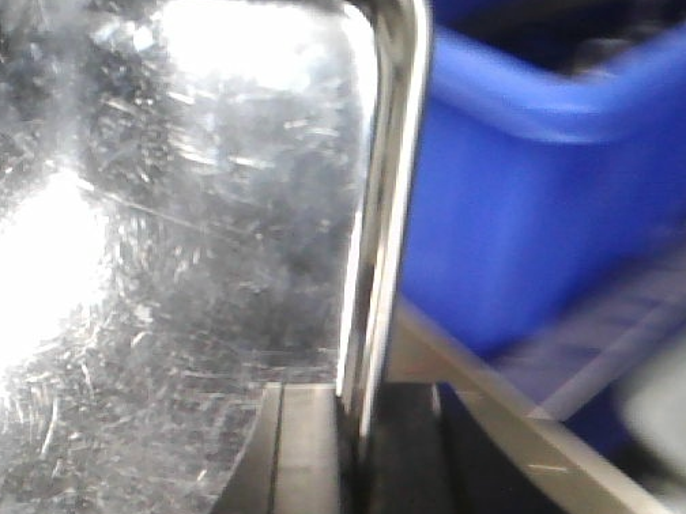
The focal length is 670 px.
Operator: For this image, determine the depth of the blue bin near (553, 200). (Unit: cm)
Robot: Roughly 29.2 cm.
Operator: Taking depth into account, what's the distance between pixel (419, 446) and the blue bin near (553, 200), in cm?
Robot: Roughly 21.7 cm.
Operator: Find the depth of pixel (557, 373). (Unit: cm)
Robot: Roughly 35.2 cm.
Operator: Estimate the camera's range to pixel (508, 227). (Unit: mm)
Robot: Roughly 303 mm.
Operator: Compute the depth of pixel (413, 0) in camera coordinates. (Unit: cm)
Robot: Roughly 12.3 cm.
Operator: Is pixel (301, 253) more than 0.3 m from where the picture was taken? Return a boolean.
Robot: False
